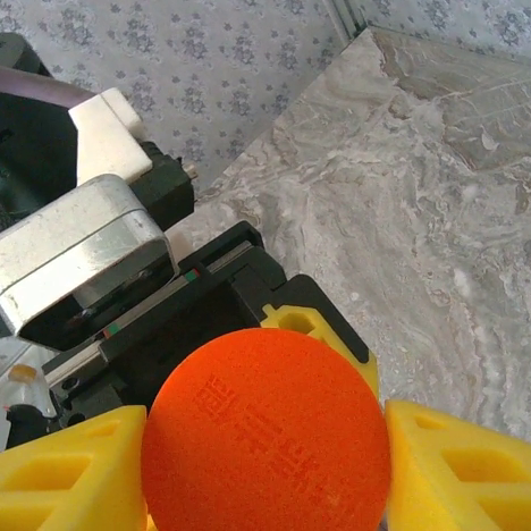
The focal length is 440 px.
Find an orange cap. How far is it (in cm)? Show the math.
Location: (264, 439)
Opposite edges: (145, 430), (386, 430)
Apparent span = 386 - 145 = 241 px
Physical span ≈ 4.5 cm
Depth = focal length · physical span / apparent span = 440 · 4.5 / 241 = 8.2 cm
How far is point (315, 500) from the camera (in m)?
0.078
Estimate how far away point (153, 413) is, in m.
0.085
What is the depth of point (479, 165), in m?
0.502
